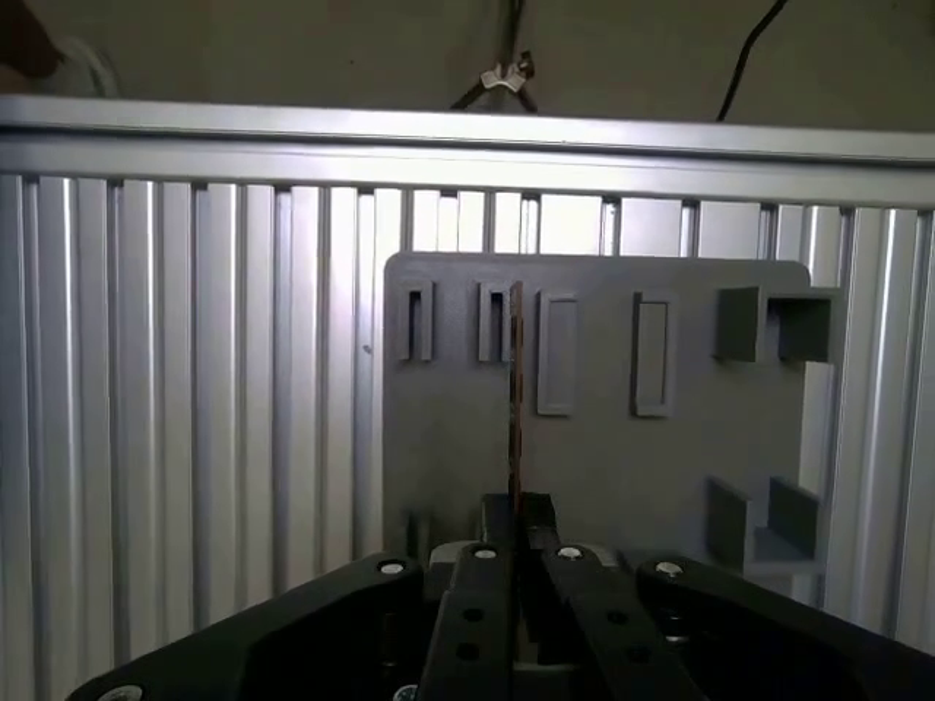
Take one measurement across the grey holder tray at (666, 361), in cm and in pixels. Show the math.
True size ~ 20.6 cm
Opposite edges: (384, 406), (800, 419)
Size in the image = sqrt((800 - 384)**2 + (419 - 406)**2) = 416 px
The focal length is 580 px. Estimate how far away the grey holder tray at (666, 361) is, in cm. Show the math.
Distance = focal length * true size / size in the image = 580 * 20.6 / 416 = 28.7 cm
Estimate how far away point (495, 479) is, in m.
0.280
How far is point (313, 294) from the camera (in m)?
0.280
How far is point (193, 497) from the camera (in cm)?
28.5
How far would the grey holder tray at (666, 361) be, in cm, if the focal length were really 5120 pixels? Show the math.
Distance = focal length * true size / size in the image = 5120 * 20.6 / 416 = 253.5 cm
